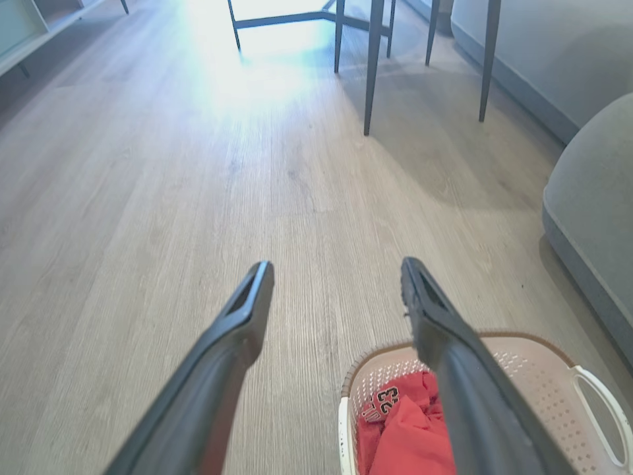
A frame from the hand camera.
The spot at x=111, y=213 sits thirty-five inches from the camera.
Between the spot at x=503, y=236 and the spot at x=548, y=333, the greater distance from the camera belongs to the spot at x=503, y=236.
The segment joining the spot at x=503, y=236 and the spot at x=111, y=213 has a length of thirty-nine inches.
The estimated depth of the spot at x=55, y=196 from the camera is thirty-seven inches.
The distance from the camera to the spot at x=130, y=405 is twenty-two inches.
